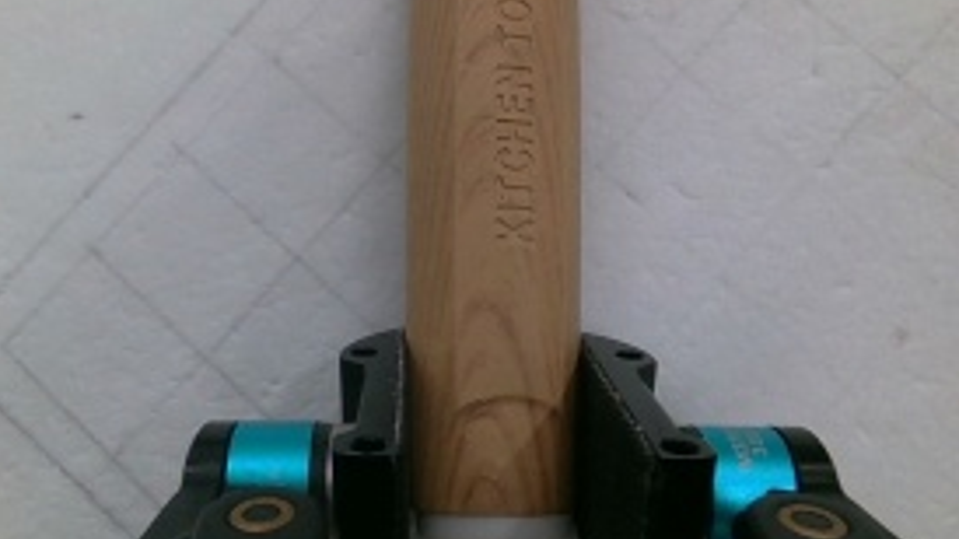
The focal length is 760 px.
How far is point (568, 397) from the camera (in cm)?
8.5
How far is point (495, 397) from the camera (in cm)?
8.3
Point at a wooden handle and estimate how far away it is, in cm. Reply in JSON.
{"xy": [495, 68], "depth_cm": 8.5}
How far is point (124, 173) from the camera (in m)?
0.115
